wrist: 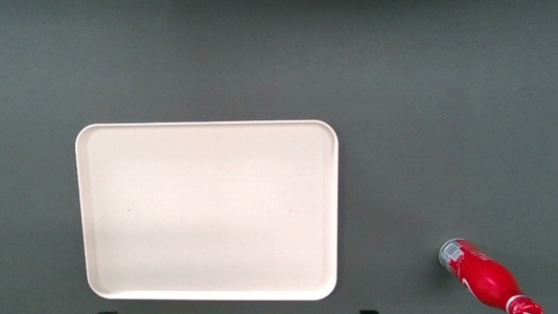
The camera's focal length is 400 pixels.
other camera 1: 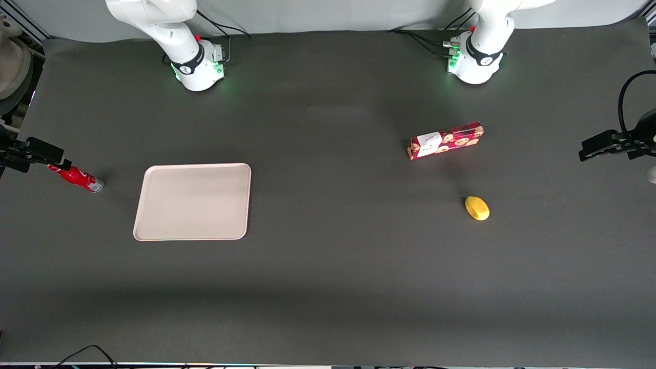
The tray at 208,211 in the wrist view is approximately 27 cm in width.
